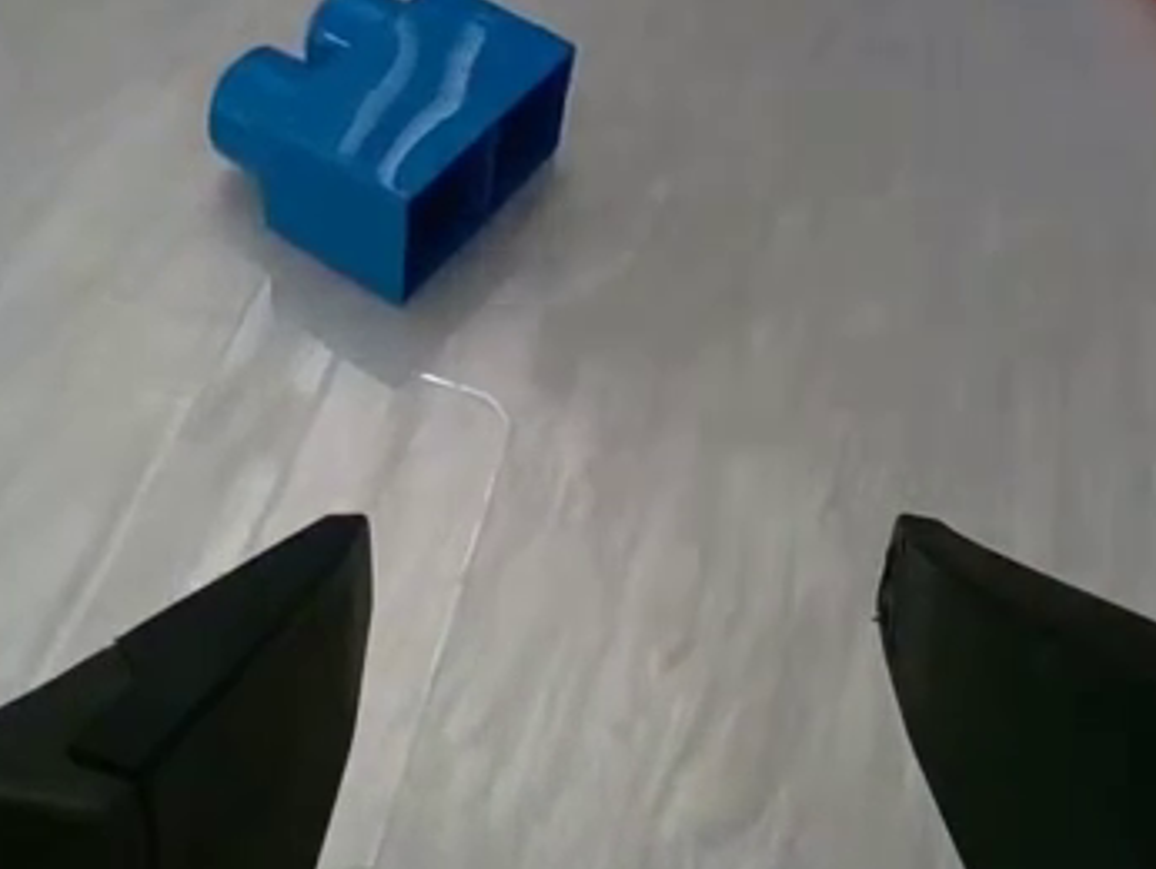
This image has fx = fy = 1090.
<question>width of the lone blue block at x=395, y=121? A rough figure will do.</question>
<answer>Approximately 7 cm.</answer>
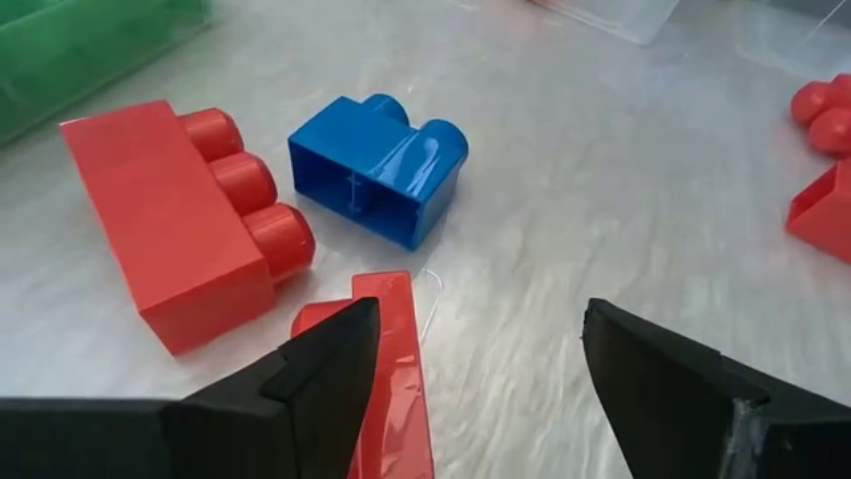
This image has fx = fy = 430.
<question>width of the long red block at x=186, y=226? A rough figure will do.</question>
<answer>Approximately 6 cm.</answer>
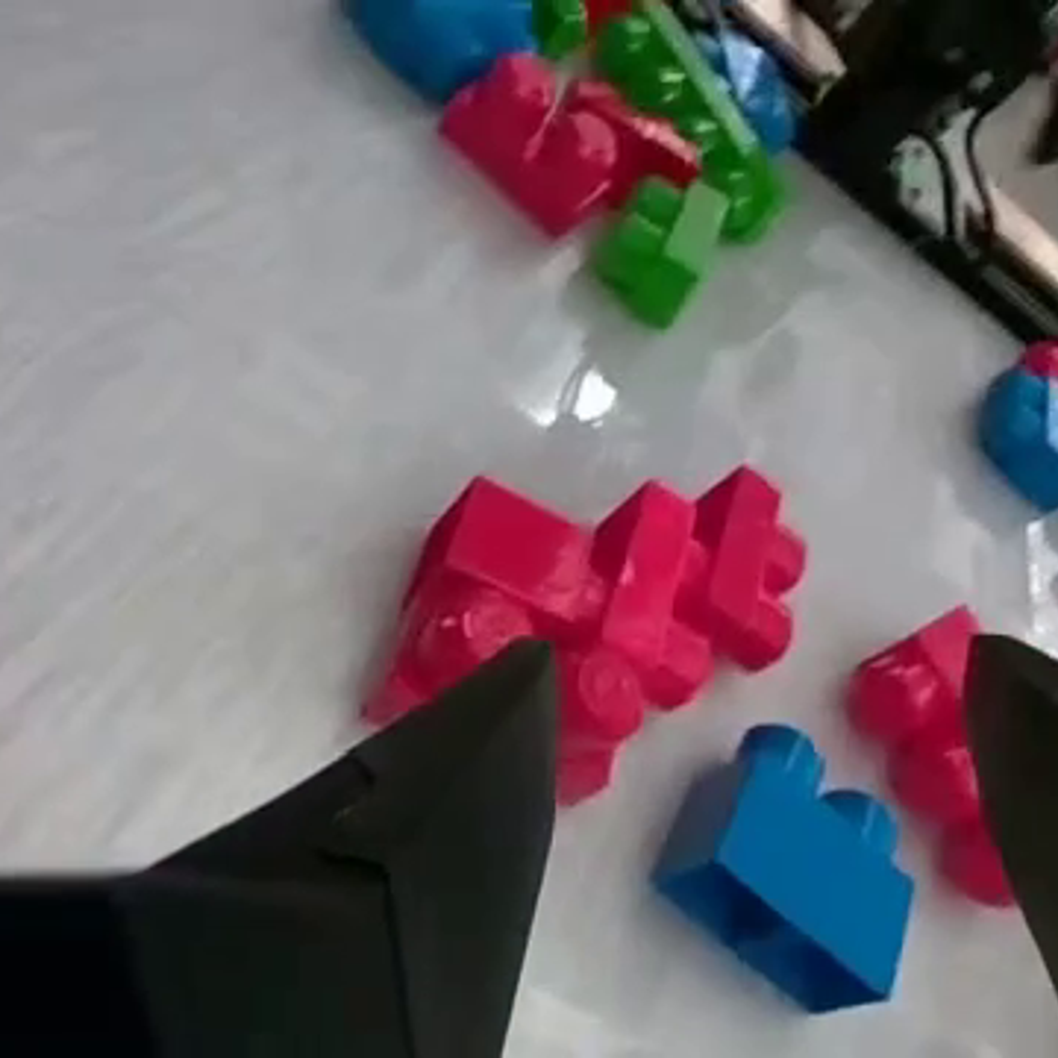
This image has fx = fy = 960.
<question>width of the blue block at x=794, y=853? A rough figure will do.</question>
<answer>Approximately 7 cm.</answer>
